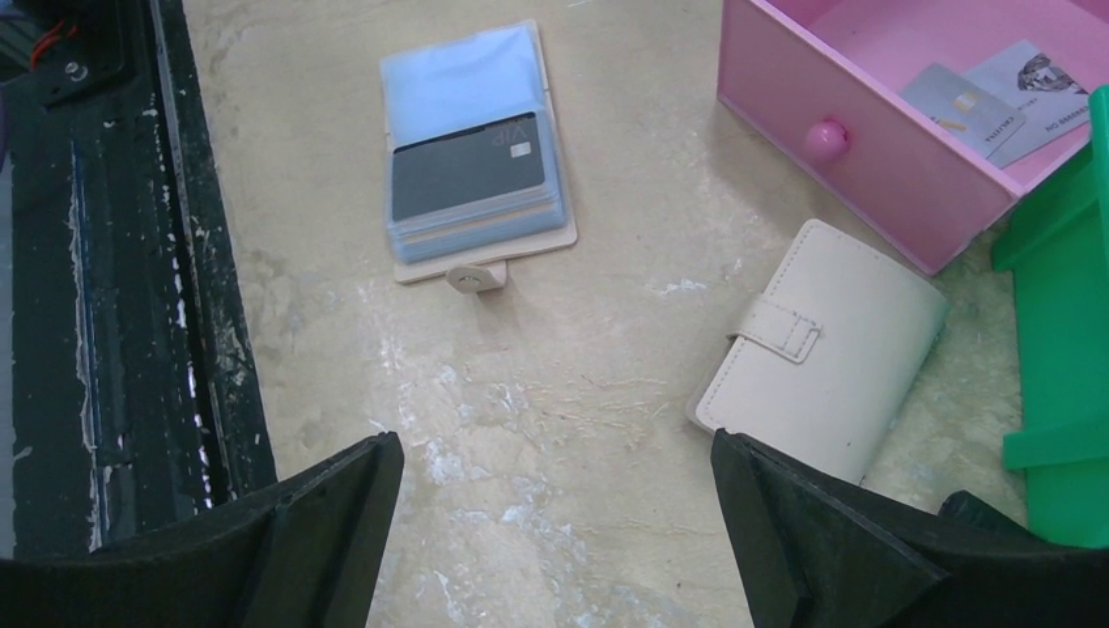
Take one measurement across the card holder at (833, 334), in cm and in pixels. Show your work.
Actual size ≈ 7.6 cm
Edge pixels: (742, 313), (903, 400)
Apparent size = √((903 − 742)² + (400 − 313)²) = 183 px
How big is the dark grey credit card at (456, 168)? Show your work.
Actual size ≈ 8.5 cm
Edge pixels: (392, 185), (539, 148)
Apparent size = √((539 − 392)² + (185 − 148)²) = 152 px
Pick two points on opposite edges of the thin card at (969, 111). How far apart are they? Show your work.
Actual size ≈ 5.5 cm
Edge pixels: (919, 74), (1007, 139)
Apparent size = √((1007 − 919)² + (139 − 74)²) = 109 px
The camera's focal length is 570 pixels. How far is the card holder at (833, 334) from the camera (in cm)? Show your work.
Distance = focal length × actual size ÷ apparent size = 570 × 7.6 ÷ 183 = 23.7 cm
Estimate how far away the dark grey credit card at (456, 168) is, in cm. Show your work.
Distance = focal length × actual size ÷ apparent size = 570 × 8.5 ÷ 152 = 31.9 cm
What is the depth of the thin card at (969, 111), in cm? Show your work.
Distance = focal length × actual size ÷ apparent size = 570 × 5.5 ÷ 109 = 28.8 cm
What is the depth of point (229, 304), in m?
0.339
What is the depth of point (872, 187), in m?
0.262
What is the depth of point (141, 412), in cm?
32.0
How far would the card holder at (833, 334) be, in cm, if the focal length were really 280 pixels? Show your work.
Distance = focal length × actual size ÷ apparent size = 280 × 7.6 ÷ 183 = 11.6 cm
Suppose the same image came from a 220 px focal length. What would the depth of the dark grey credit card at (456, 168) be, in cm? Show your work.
Distance = focal length × actual size ÷ apparent size = 220 × 8.5 ÷ 152 = 12.3 cm
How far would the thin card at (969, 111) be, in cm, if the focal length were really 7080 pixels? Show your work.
Distance = focal length × actual size ÷ apparent size = 7080 × 5.5 ÷ 109 = 357.2 cm
